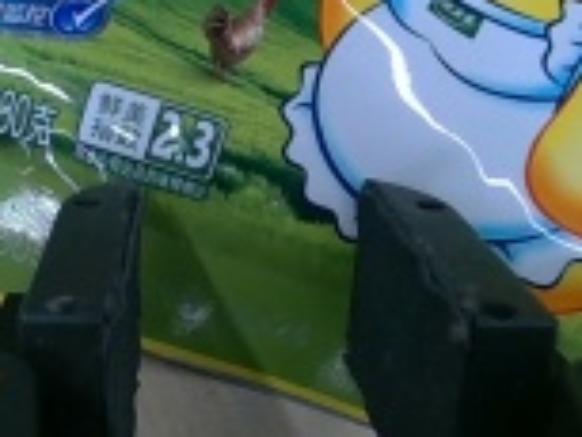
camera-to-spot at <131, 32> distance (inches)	3.7
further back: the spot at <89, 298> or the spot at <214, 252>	spot at <214, 252>
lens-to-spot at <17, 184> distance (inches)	3.6
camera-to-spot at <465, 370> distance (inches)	2.7
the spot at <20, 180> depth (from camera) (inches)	3.6
